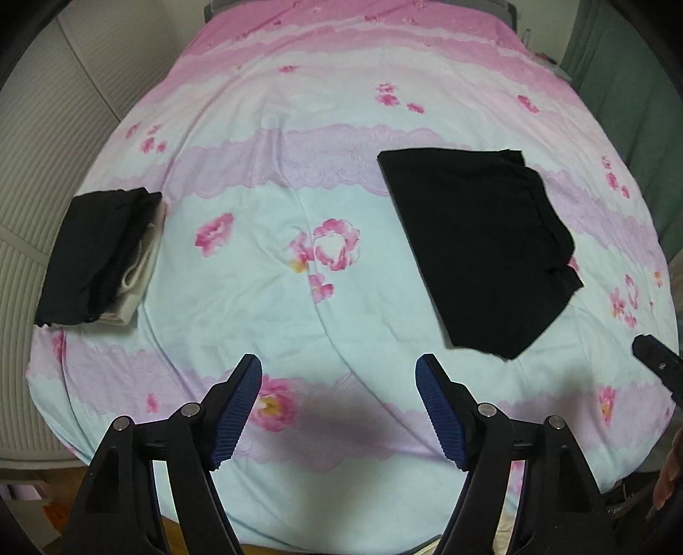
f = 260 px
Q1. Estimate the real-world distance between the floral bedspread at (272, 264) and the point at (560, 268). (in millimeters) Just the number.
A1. 412

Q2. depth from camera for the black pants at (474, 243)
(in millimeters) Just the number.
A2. 296

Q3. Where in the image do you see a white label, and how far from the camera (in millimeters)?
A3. no white label visible

